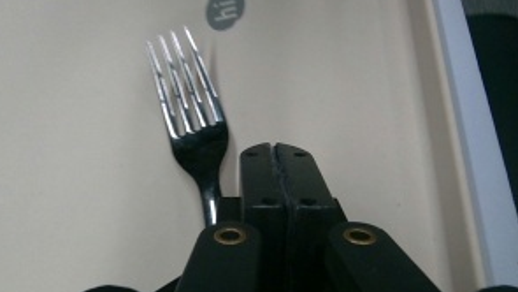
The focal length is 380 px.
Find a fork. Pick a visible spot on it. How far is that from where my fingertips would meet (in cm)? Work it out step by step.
Where the fingertips would meet: at (281, 198), depth ≈ 11.2 cm
Fork: at (197, 125), depth ≈ 15.5 cm
Forward = object depth − fingertip depth = 15.5 − 11.2 = 4.3 cm
Right of the fingertips ≈ -3.0 cm
Down from the fingertips ≈ -2.9 cm
Total distance = √(forward² + right² + down²) = √(4.3² + (-3.0)² + (-2.9)²) = 6.0 cm
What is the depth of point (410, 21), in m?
0.16
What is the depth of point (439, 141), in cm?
13.3
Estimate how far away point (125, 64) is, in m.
0.18
